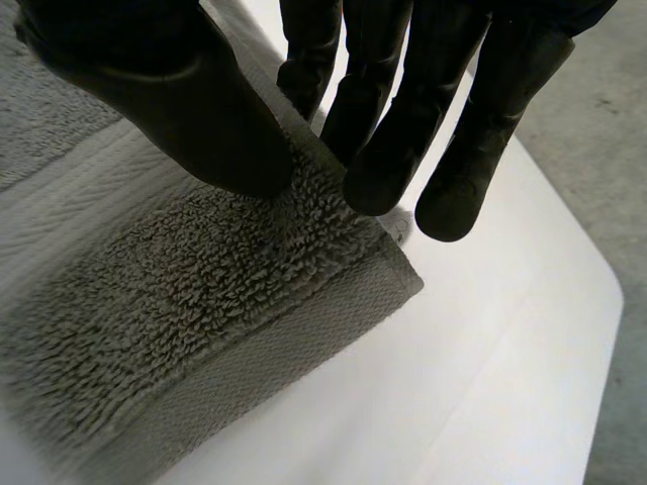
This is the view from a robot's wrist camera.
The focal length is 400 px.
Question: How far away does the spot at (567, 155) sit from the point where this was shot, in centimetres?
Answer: roughly 54.9 centimetres

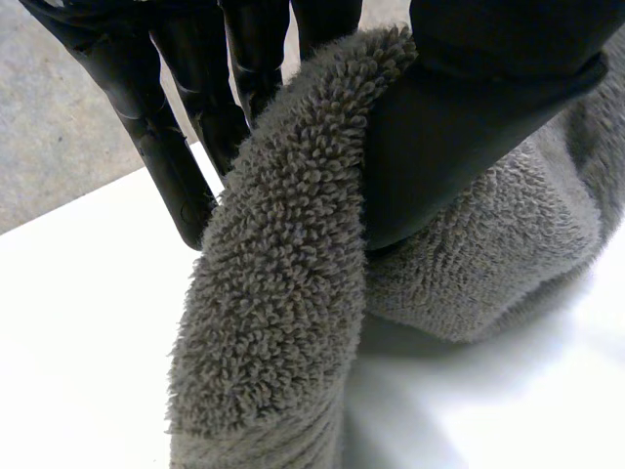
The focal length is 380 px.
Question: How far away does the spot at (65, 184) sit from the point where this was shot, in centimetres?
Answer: roughly 66.1 centimetres

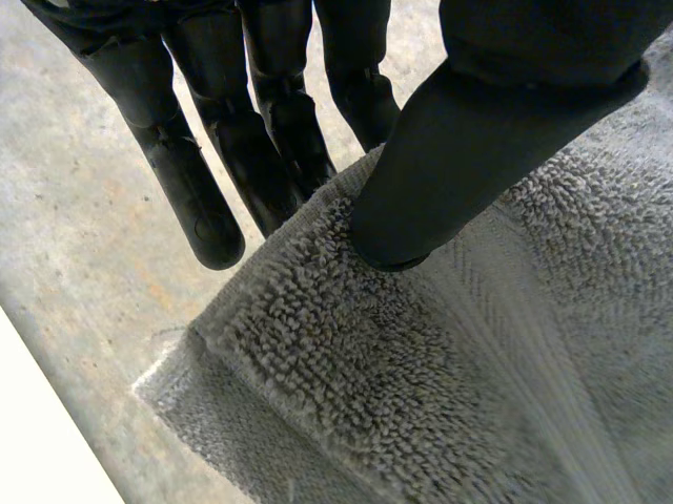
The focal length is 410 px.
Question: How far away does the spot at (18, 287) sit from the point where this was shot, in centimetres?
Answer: roughly 71.4 centimetres

